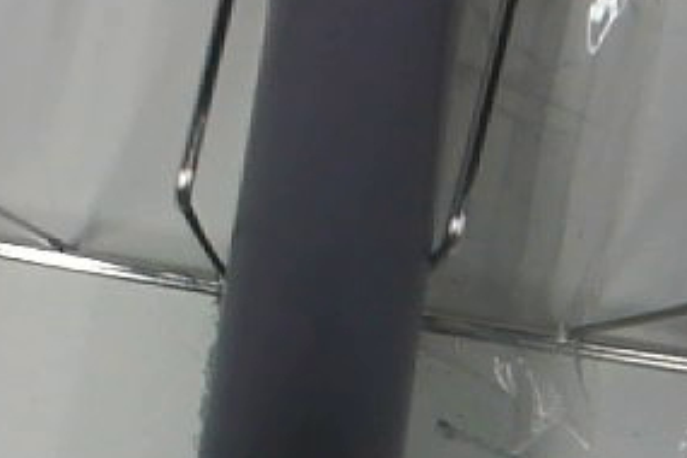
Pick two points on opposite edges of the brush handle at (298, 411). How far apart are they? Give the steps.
True size ≈ 3.1 cm
Endpoints: (208, 400), (407, 426)
Size in the image = √((407 - 208)² + (426 - 400)²) = 201 px
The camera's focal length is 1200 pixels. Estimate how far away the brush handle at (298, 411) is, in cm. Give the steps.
Depth = focal length · true size / size in the image = 1200 · 3.1 / 201 = 18.5 cm
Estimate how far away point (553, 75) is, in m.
0.25
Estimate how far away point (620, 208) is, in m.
0.25
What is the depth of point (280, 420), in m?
0.18
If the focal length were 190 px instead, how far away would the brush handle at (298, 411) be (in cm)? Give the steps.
Depth = focal length · true size / size in the image = 190 · 3.1 / 201 = 2.9 cm
